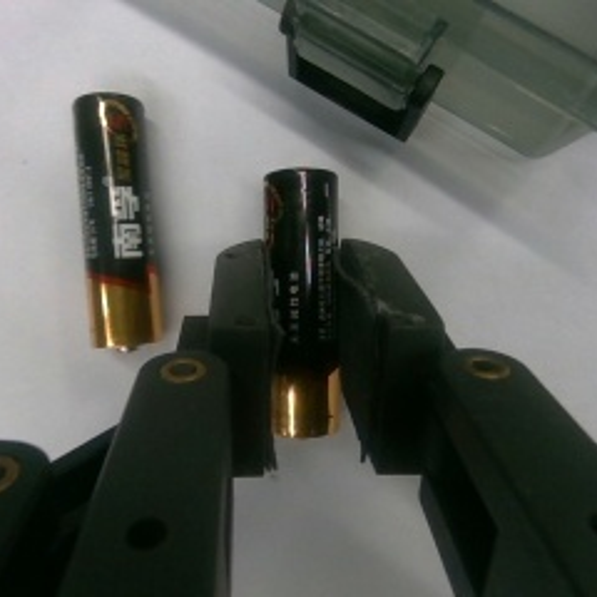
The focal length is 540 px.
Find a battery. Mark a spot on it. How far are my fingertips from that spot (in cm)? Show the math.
Where the fingertips would meet: pixel (305, 339), depth ≈ 11.2 cm
Battery: pixel (108, 113), depth ≈ 10.2 cm
Forward = object depth - fingertip depth = 10.2 - 11.2 = -1.0 cm
Right of the fingertips ≈ -3.8 cm
Down from the fingertips ≈ -4.4 cm
Distance = √(forward² + right² + down²) = √((-1.0)² + (-3.8)² + (-4.4)²) = 5.9 cm
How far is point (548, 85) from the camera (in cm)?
7.0
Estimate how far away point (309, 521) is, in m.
0.113
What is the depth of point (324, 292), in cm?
9.4
